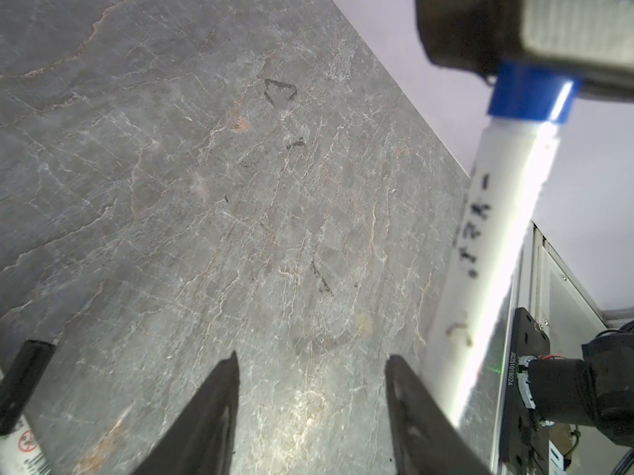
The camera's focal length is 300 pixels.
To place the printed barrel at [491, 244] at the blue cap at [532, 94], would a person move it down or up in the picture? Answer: Up
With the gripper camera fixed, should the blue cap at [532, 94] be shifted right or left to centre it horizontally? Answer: Left
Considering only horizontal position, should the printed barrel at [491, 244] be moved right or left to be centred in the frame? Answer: Left
